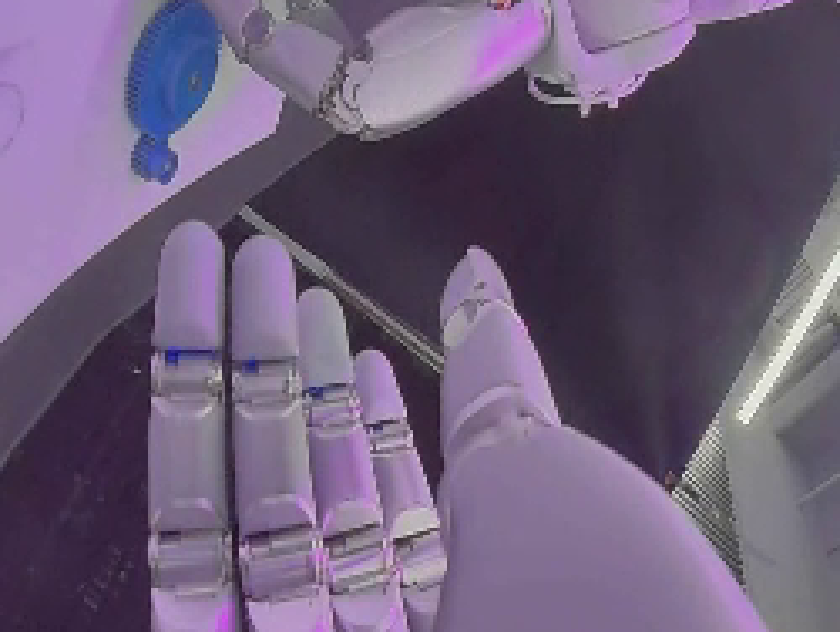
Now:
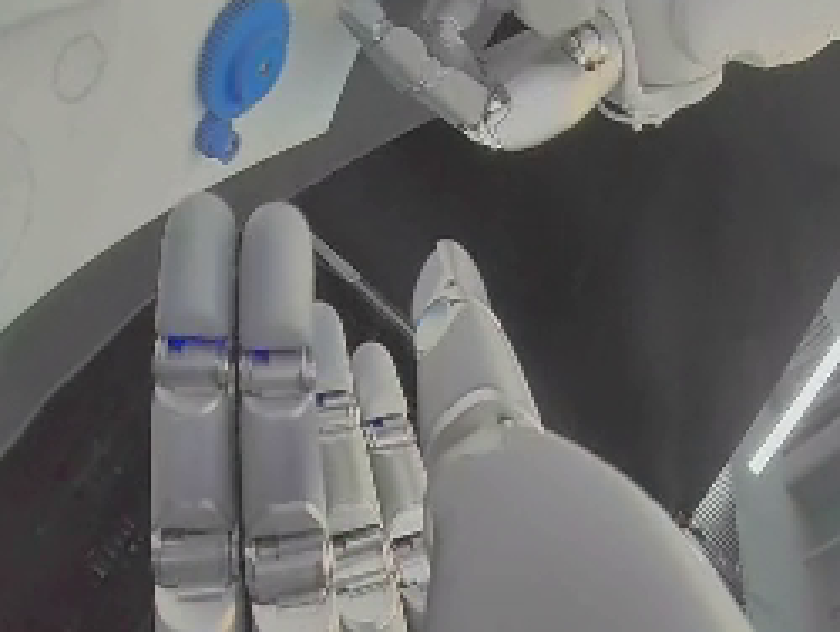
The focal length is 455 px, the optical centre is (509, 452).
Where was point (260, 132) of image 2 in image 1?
[199, 145]
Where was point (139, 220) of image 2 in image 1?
[90, 251]
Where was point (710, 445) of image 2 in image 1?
[697, 399]
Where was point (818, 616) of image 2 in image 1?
[814, 560]
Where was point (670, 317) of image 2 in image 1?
[647, 277]
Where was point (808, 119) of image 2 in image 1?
[776, 64]
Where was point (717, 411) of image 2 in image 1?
[701, 367]
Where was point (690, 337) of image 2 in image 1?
[669, 296]
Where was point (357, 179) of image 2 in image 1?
[320, 171]
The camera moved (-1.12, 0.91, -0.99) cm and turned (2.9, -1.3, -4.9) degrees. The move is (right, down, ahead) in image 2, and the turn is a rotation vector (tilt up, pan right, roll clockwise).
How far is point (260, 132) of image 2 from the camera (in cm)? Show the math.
Same point in image 1: (199, 145)
Lens distortion: too large to triangulate
Depth ~ 26.3 cm
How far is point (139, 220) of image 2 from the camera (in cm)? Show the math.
Same point in image 1: (90, 251)
Lens distortion: too large to triangulate
Depth ~ 19.1 cm
